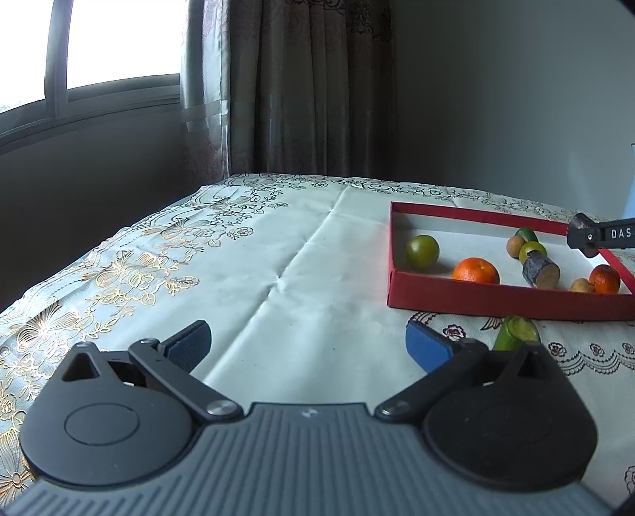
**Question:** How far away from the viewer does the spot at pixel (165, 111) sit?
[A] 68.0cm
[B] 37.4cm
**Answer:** A

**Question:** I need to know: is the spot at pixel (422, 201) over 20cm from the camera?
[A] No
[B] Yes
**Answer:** B

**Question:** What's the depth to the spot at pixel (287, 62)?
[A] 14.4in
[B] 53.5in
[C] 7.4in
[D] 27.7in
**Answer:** D

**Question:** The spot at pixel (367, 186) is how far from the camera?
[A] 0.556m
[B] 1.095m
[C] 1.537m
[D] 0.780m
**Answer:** A

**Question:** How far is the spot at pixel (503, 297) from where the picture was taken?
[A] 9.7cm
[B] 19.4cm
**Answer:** B

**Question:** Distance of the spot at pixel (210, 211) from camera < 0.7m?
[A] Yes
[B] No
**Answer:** A

